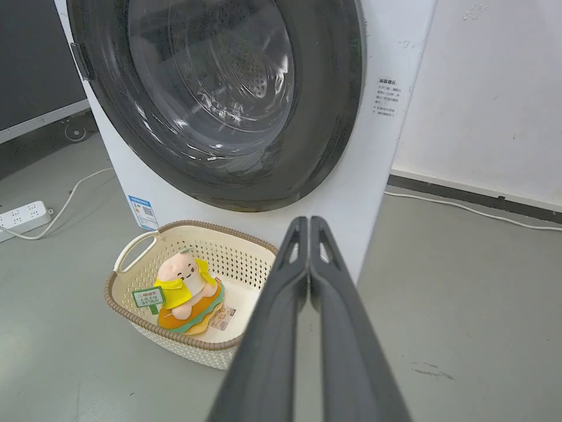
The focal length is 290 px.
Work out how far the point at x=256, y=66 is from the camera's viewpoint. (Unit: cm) 46.1 centimeters.
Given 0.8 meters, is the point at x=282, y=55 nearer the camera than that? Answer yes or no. Yes.
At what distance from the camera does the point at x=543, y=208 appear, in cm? 84.7 centimeters.
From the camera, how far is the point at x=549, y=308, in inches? 25.1 inches.
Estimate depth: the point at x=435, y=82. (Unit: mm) 784 millimeters.
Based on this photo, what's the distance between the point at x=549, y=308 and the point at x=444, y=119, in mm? 570 millimeters.
